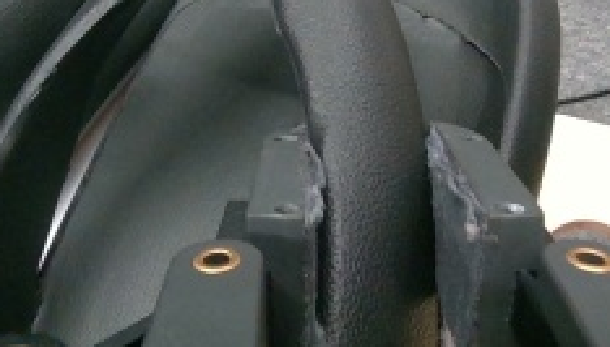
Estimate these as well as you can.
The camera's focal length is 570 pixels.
Which is at less depth: the spot at pixel (564, 165) or the spot at pixel (413, 16)?
=> spot at pixel (413, 16)
Please report how much more distance separates the camera from the spot at pixel (486, 11) than from the spot at pixel (321, 126). Answer in millimeters. Number only.
=> 57
Find the depth of the spot at pixel (603, 152). Answer in millimeters. Number only.
=> 315
distance from camera to the spot at pixel (316, 56)? Answer in millimeters. Number only.
=> 97
How far into the scene is the spot at pixel (353, 285), counting from the camera? Answer in millimeters. Number only.
=> 87
